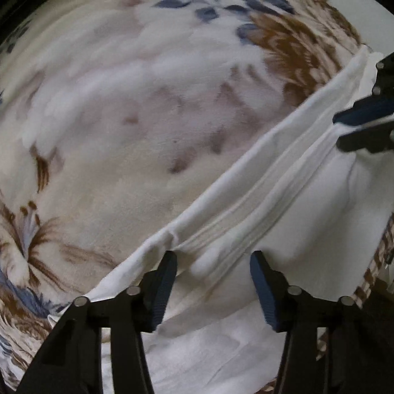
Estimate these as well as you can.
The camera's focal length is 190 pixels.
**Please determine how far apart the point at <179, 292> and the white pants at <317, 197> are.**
9.5 centimetres.

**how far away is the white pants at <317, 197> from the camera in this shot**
9.3 centimetres.

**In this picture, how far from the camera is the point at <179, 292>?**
8.7 centimetres.

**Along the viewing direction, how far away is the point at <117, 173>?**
8.7 centimetres.

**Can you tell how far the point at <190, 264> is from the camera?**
8.8 centimetres.

